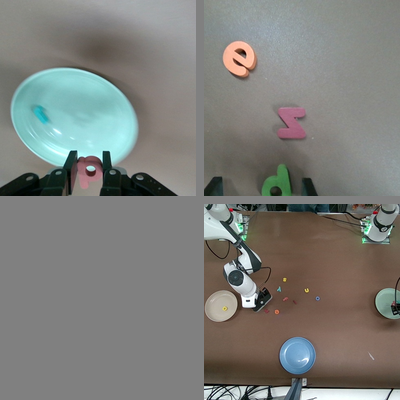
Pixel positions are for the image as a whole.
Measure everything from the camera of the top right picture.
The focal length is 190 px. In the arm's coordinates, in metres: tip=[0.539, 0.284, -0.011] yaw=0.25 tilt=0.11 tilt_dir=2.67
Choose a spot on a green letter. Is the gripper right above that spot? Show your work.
Green letter: at (277, 187)
Where the gripper would land: (263, 186)
Error right in the picture ≈ 0.011 m
Error up in the picture ≈ 0.000 m
Picture right, in the arm's axes = (cos(yaw), sin(yaw)) = (cos(0.25), sin(0.25)) = (0.969, 0.247)
Picture up, in the arm's axes = (-sin(yaw), cos(yaw)) = (-0.247, 0.969)
Move = error right * picture right + error up * picture up = 0.011 * (0.969, 0.247) + 0.000 * (-0.247, 0.969) = (0.011, 0.003) m
Goal = tip + move = (0.539, 0.284) + (0.011, 0.003) = (0.550, 0.287) m
Distance to move = sqrt(0.011^2 + 0.003^2) = 0.011 m
Lined up (within 0.02 m)? 0.011 < 0.02, so yes
